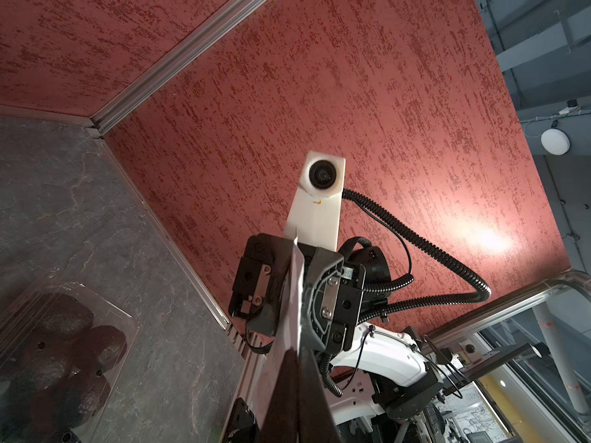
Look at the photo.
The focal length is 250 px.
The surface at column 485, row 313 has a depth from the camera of 73.7 cm.
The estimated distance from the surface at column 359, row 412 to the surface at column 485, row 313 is 57.9 cm.
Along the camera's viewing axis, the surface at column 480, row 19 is 57.6 cm out.
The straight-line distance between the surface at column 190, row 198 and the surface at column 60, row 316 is 44.6 cm.
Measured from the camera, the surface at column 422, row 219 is 70.1 cm away.
